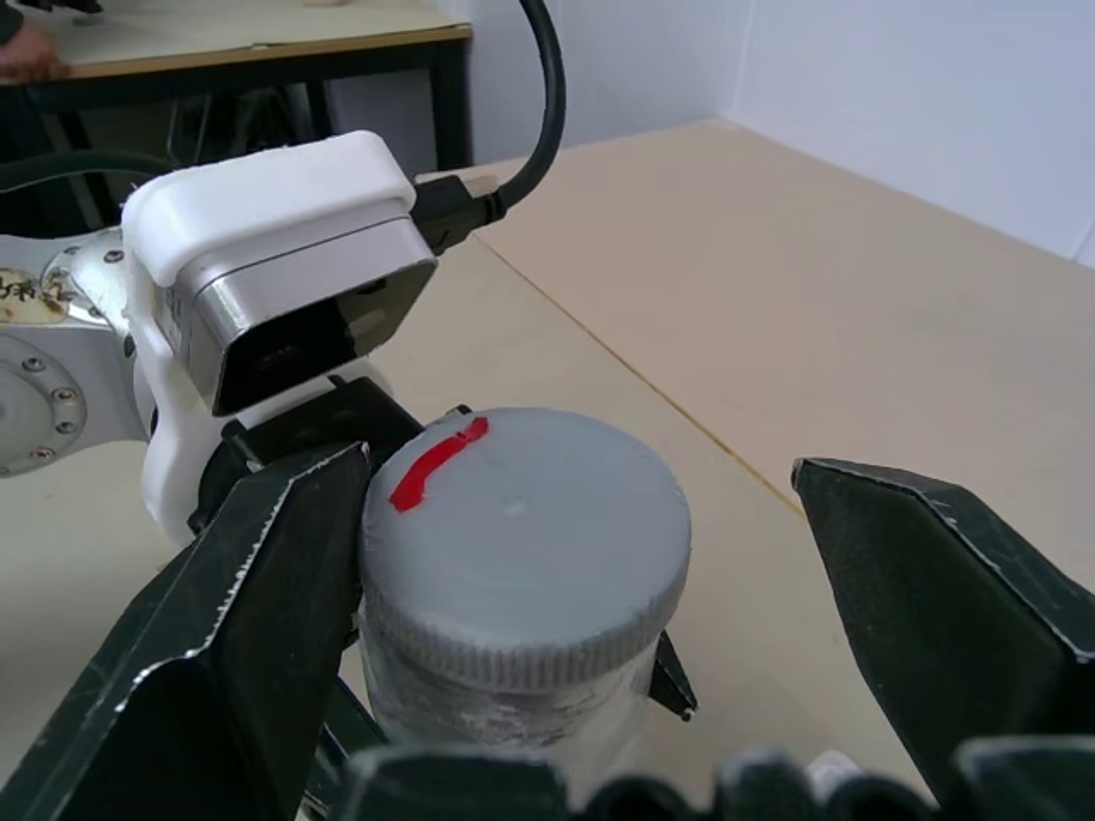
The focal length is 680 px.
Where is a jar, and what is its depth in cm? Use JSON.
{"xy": [526, 534], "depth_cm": 9.3}
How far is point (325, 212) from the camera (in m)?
0.111
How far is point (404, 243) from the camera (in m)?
0.118
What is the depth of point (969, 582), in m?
0.066
